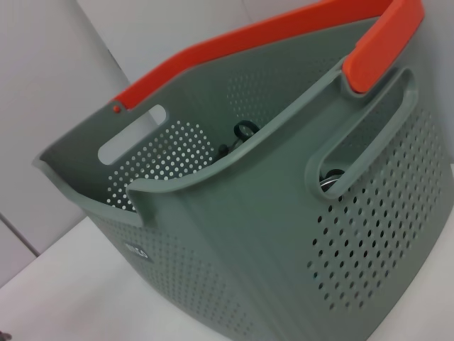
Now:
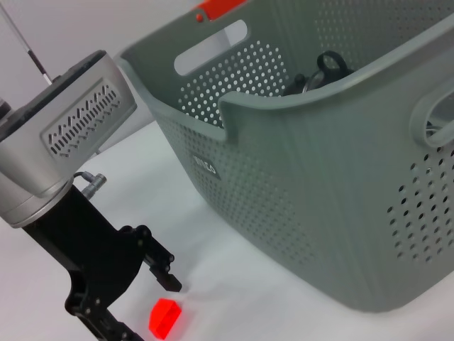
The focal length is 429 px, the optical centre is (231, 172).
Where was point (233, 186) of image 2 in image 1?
[166, 267]
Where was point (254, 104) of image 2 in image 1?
[157, 189]
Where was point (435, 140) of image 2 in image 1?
[332, 192]
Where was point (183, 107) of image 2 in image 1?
[114, 195]
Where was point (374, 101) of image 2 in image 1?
[266, 168]
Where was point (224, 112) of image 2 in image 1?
[135, 199]
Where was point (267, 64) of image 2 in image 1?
[190, 140]
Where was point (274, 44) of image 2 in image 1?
[193, 121]
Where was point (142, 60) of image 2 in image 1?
[64, 157]
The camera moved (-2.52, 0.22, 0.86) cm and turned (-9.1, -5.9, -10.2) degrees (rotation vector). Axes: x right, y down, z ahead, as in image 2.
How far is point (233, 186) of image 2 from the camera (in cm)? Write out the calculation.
Match in image 1: (166, 267)
Lens distortion: small
Corrected for the turn = (166, 267) rotated by (9.1, 5.9, 10.2) degrees = (202, 188)
Parallax in x = 202 - 233 = -31 px
Pixels from centre = 202 - 231 = -29 px
Depth = (focal length × move right - pixels from centre × move ahead) / parallax = (429 × (-2.52) - (-29) × 0.86) / (-31) = (-1081.08 - (-24.94)) / (-31) = -1056.14 / (-31) = 34.1 cm
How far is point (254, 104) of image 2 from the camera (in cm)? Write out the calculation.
Match in image 1: (157, 189)
Lens distortion: small
Corrected for the turn = (157, 189) rotated by (9.1, 5.9, 10.2) degrees = (206, 112)
Parallax in x = 206 - 254 = -48 px
Pixels from centre = 206 - 231 = -25 px
Depth = (focal length × move right - pixels from centre × move ahead) / parallax = (429 × (-2.52) - (-25) × 0.86) / (-48) = (-1081.08 - (-21.5)) / (-48) = -1059.58 / (-48) = 22.1 cm
